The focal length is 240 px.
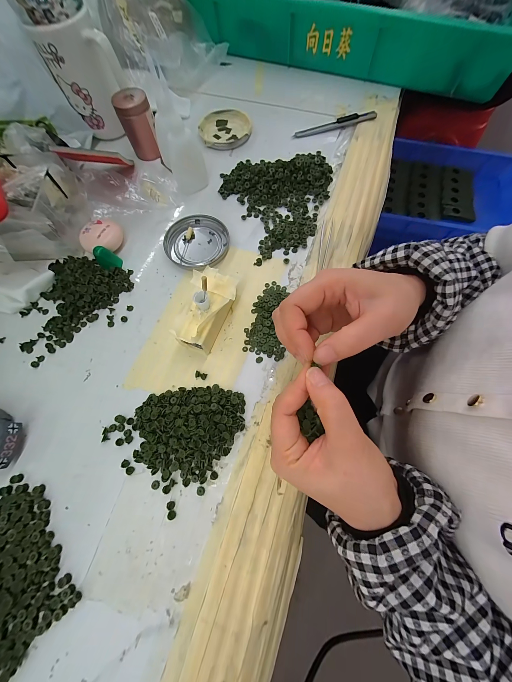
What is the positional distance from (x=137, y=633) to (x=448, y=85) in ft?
2.467

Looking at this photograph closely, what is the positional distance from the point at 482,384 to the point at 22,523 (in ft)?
1.281

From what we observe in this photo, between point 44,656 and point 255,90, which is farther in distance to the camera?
point 255,90

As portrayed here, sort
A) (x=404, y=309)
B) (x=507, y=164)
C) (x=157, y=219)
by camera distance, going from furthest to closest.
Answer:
(x=507, y=164) > (x=157, y=219) > (x=404, y=309)

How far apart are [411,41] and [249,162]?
289 millimetres

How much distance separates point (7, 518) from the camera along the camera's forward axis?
20.4 centimetres

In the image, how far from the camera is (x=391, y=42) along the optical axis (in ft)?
1.145

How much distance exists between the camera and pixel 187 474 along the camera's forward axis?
0.700ft

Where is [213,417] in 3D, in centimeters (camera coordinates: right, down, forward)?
(-3.9, 7.1, 22.0)

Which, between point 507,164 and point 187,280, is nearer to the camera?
point 187,280

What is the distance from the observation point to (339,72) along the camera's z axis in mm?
410

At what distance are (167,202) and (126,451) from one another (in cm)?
31.2

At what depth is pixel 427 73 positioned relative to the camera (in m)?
0.364

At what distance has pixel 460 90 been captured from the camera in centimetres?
36.7

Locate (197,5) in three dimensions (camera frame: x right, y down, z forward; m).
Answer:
(-0.097, -0.554, 0.391)

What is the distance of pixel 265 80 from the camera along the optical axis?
41.8 cm

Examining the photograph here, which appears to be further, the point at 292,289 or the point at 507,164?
the point at 507,164

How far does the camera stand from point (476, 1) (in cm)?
35.8

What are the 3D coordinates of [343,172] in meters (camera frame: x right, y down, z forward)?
(0.120, -0.231, 0.325)

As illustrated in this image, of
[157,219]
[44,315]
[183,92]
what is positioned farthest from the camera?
[183,92]

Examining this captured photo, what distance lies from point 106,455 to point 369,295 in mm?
269

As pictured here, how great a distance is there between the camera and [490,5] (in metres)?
0.367

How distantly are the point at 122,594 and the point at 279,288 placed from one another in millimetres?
310
